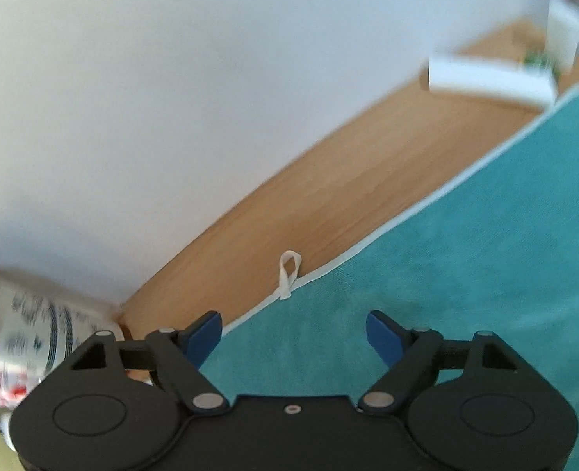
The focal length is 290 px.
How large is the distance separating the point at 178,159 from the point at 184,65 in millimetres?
79

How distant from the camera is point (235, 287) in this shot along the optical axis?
0.733 ft

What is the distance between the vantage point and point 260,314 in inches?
8.09

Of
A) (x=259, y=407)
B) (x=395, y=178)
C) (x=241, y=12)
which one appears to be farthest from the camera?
(x=395, y=178)

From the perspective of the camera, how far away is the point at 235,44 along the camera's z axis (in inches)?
6.61

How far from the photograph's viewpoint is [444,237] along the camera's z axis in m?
0.167

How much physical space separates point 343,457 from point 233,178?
0.797 ft

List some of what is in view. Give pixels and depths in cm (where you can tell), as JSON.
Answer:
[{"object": "printed can", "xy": [33, 335]}, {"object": "white wall", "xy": [177, 93], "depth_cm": 18.1}]

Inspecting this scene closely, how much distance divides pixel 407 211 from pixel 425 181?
28 millimetres

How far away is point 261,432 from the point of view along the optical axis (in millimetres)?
48

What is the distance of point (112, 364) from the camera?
0.217 feet

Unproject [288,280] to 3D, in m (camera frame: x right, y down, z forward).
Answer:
(-0.001, 0.032, 0.205)

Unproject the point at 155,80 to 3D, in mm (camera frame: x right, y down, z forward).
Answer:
(-96, -110, 169)

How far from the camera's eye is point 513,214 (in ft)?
0.487

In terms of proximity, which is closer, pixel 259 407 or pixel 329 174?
pixel 259 407

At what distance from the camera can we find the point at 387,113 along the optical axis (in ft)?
0.726

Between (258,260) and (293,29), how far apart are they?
17.7 cm

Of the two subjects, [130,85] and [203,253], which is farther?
[203,253]
